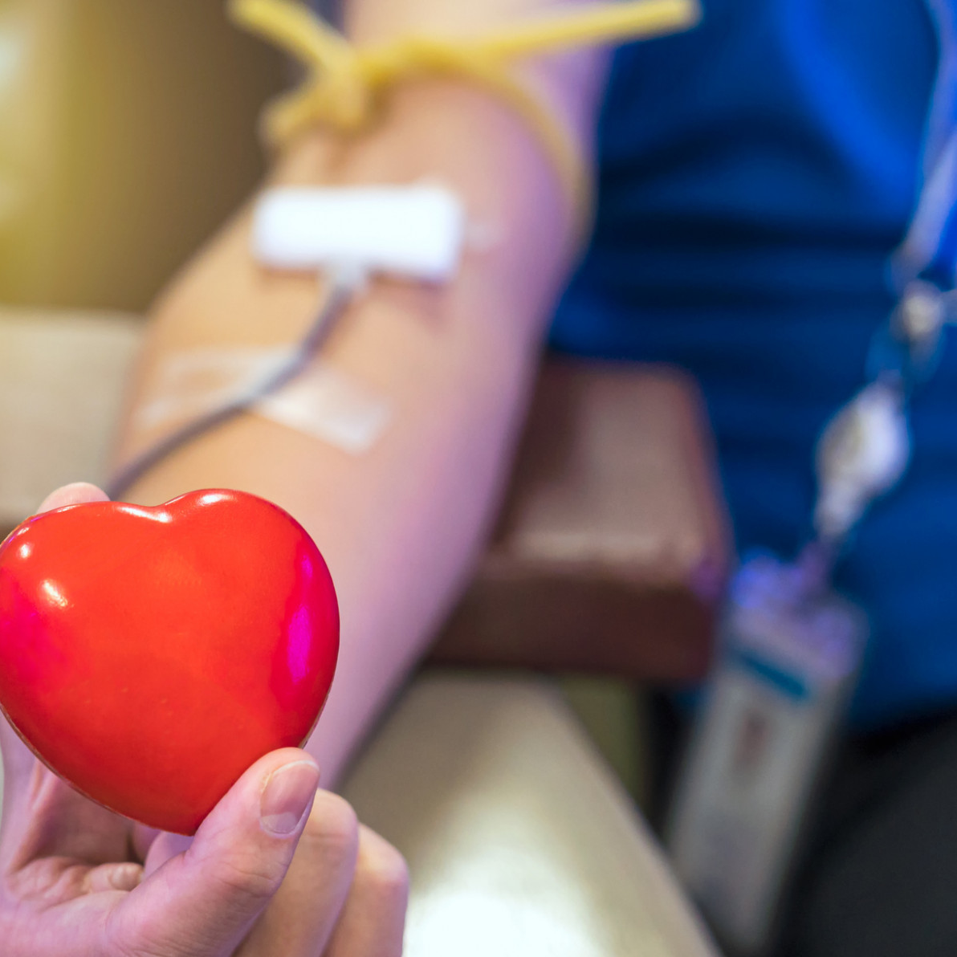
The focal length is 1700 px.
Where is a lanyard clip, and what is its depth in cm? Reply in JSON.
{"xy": [914, 333], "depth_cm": 51.7}
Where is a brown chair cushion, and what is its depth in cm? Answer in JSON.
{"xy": [54, 425], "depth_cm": 46.6}
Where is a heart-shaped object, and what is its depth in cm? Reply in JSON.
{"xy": [158, 645], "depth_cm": 30.7}
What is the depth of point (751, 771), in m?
0.53
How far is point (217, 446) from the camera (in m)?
0.41
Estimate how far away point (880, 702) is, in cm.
53.6
